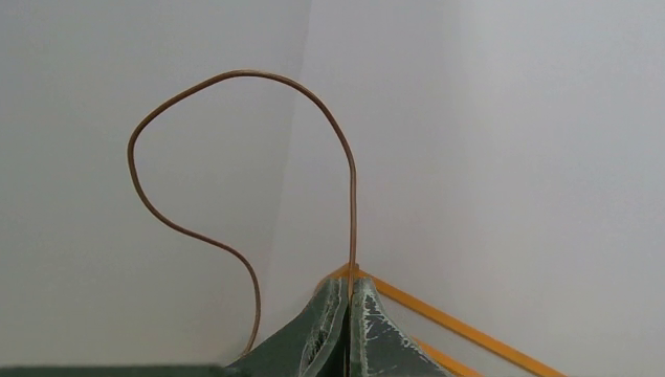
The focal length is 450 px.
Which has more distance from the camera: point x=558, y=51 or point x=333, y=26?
point x=333, y=26
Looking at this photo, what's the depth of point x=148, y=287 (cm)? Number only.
65.0
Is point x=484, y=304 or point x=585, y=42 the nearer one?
point x=585, y=42
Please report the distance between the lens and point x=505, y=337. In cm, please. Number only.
63.5
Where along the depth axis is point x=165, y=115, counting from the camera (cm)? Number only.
57.4
